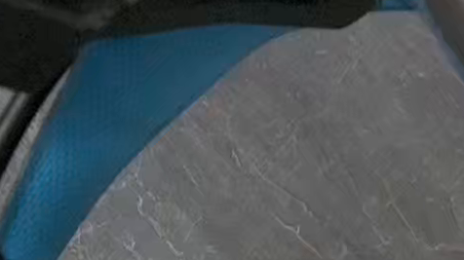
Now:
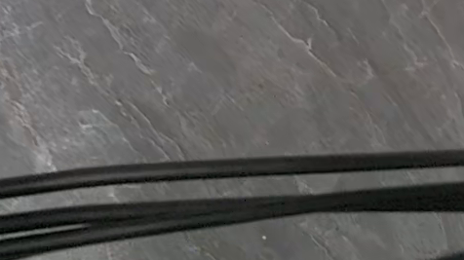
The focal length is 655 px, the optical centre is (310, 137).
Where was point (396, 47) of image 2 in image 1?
[367, 229]
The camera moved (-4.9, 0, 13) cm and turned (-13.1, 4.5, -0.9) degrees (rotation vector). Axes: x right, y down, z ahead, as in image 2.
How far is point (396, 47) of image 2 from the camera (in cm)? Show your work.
Match in image 1: (367, 229)
Lens distortion: small, but non-square pixels can throw off triangulation
Depth ≈ 39.4 cm
